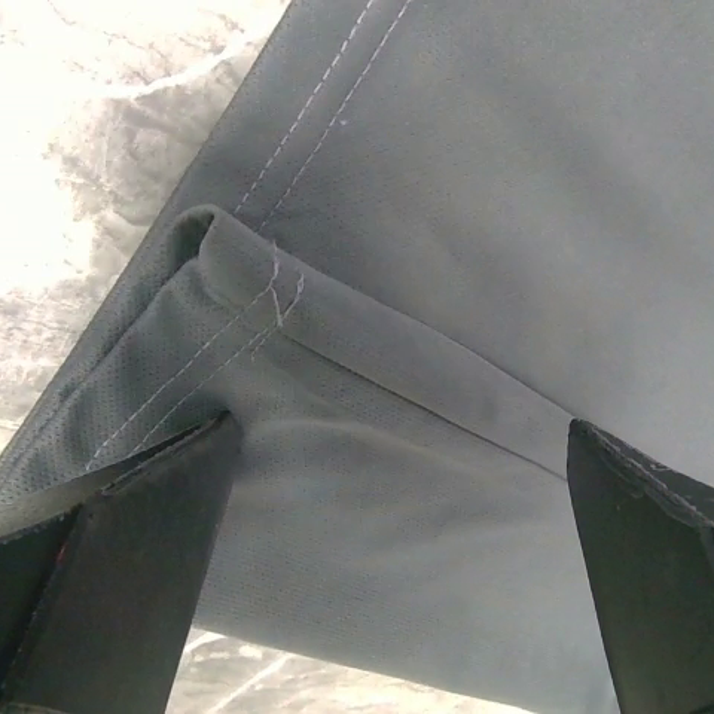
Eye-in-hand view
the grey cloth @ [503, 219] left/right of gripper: Right
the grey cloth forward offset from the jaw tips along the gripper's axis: 1.6 inches
